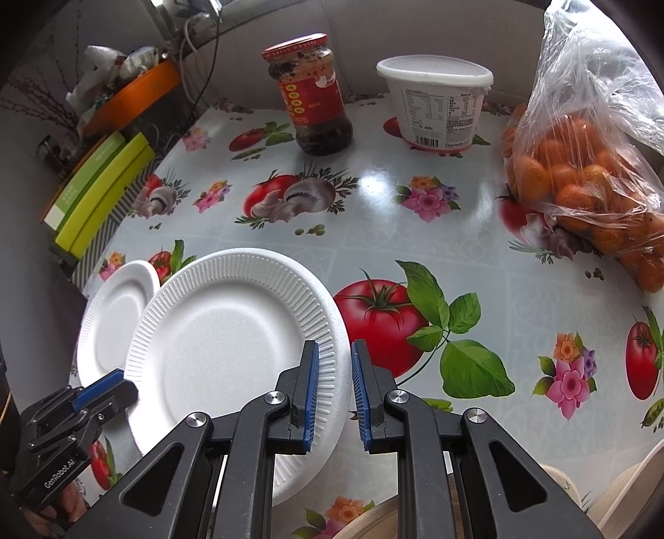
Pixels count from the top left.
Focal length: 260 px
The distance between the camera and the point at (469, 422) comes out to 6.2 cm.
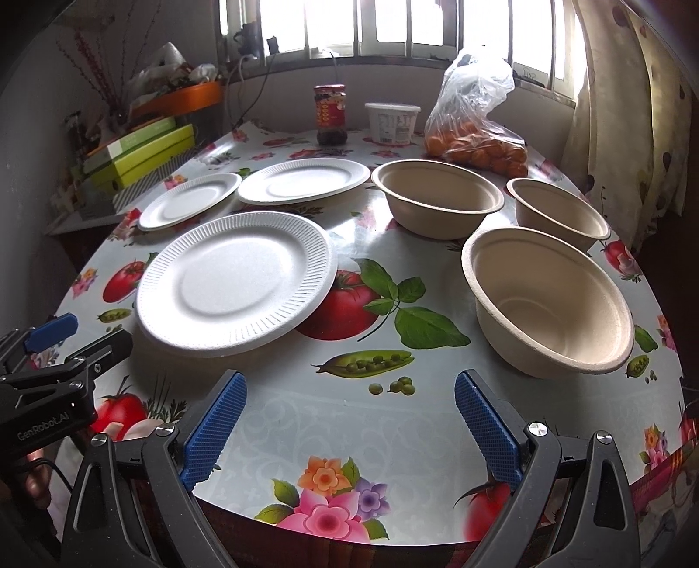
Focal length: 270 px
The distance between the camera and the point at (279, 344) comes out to 16.8 cm.
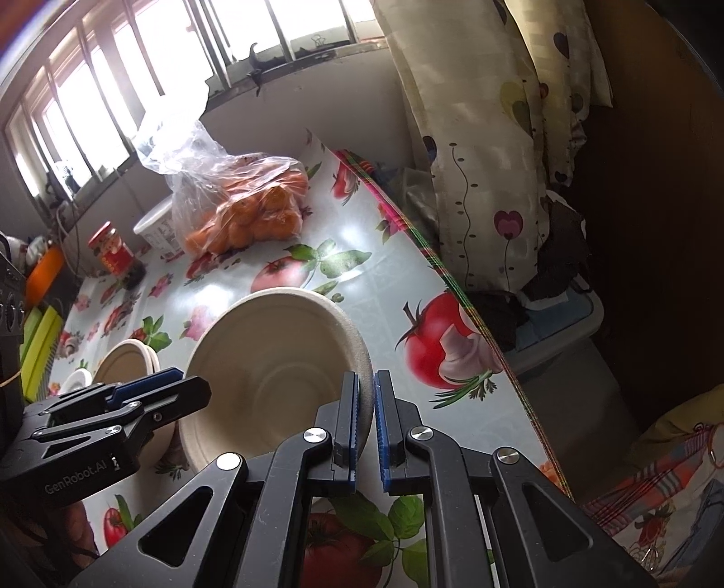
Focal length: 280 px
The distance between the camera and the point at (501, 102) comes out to 23.2 cm.
